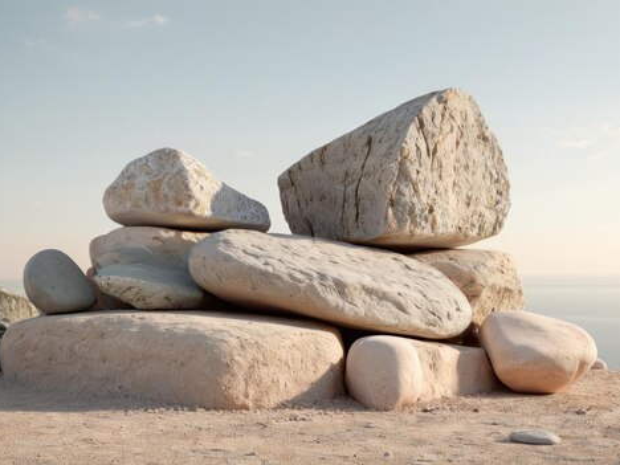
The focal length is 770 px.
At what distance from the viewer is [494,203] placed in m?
9.58

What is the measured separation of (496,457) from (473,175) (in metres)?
5.17

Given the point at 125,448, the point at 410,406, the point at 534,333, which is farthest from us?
the point at 534,333

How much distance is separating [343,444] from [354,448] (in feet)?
0.43

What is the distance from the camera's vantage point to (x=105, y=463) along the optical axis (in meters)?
4.22

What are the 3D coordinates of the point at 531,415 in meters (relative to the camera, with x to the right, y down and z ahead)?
(1.79, 1.48, 6.29)

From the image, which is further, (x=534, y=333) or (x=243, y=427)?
(x=534, y=333)

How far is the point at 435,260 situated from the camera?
29.1 feet

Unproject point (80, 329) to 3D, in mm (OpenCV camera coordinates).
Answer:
(-2031, 855, 6729)

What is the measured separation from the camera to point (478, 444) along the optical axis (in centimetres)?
493

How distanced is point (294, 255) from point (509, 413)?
2441mm

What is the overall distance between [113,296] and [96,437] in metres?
2.73

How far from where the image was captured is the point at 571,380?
757cm

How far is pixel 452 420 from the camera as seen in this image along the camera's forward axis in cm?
587

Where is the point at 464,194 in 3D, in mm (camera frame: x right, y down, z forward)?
(1810, -451, 9106)

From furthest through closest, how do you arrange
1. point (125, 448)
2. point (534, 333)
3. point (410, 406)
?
point (534, 333) → point (410, 406) → point (125, 448)

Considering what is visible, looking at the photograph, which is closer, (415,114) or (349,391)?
(349,391)

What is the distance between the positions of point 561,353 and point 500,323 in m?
0.66

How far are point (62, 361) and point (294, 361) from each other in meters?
2.07

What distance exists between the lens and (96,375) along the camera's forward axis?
6.43 metres

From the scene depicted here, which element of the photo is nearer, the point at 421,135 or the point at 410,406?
the point at 410,406

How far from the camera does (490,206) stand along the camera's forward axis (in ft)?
31.2

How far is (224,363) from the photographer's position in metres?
6.00
